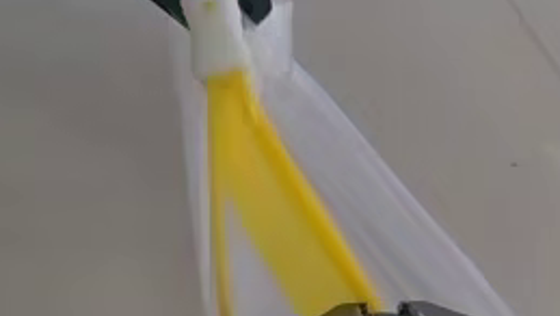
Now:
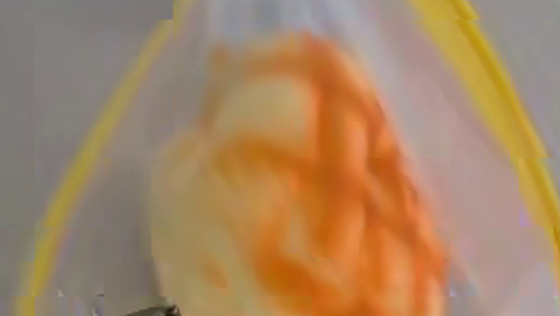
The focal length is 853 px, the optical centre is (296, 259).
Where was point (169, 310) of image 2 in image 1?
on the gripper
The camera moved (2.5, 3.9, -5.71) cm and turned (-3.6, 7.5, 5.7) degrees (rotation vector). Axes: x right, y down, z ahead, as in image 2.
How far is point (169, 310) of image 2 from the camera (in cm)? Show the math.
Match in image 1: it moves with the camera, so can't triangulate
Depth by eye ≈ 10.7 cm
